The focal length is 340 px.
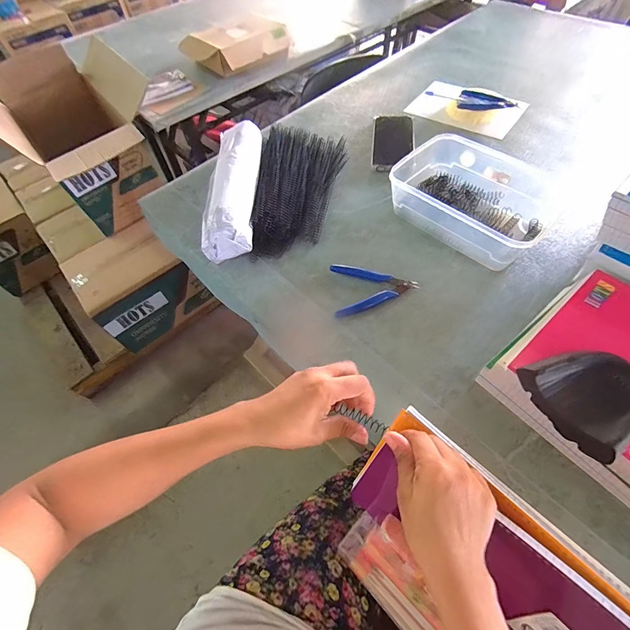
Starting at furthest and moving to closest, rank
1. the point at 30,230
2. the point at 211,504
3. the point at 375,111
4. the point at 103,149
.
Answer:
the point at 30,230 → the point at 211,504 → the point at 103,149 → the point at 375,111

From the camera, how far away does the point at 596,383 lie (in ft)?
1.074

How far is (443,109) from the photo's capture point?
2.371ft

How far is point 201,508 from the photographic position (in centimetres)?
109.5

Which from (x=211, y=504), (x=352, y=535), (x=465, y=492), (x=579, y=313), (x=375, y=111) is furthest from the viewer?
(x=211, y=504)

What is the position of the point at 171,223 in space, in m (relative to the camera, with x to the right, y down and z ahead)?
(-0.256, -0.163, 0.605)

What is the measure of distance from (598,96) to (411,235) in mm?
644

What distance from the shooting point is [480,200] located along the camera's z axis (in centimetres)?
56.1

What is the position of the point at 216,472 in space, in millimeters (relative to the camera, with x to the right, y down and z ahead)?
(-323, 517, 1118)

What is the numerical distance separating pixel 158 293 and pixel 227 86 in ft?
2.488

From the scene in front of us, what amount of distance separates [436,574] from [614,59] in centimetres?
122.4

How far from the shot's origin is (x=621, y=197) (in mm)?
402

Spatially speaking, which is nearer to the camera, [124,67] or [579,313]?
[579,313]

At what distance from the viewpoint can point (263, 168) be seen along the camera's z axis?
60.5 cm

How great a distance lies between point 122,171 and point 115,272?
333 millimetres

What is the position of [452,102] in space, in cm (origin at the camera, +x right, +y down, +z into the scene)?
(29.1, -44.8, 71.8)

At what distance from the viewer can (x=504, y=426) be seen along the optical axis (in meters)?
0.379

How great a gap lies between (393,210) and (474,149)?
162 millimetres

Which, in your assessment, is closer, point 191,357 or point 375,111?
point 375,111

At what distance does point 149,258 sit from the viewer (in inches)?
46.22

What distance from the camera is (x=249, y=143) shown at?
2.086ft

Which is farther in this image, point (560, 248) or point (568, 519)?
point (560, 248)

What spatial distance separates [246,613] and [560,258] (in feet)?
2.036
